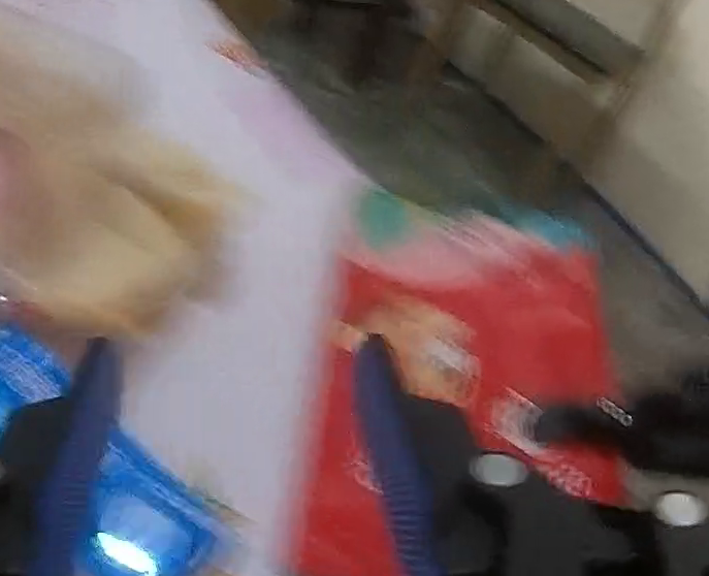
Query: The spot at pixel 81,216: more than 440 millimeters from the lens or not?
Result: nope
Query: Tell me how far it is between the spot at pixel 81,216 and the spot at pixel 504,157. Use mm.
Result: It's about 1502 millimeters.
Query: Depth to the spot at pixel 19,543, please. Use mm.
Result: Close to 66 millimeters.
Query: Okay, the spot at pixel 504,157 versus the spot at pixel 44,275: which one's closer to the camera?
Result: The spot at pixel 44,275 sits closer.
Query: How far from the spot at pixel 202,485 is the spot at pixel 44,275, in mm?
Result: Straight line: 89 millimeters.
Query: Next: the spot at pixel 202,485 or the spot at pixel 670,137, which is closer to the camera?
Result: Going with the spot at pixel 202,485.
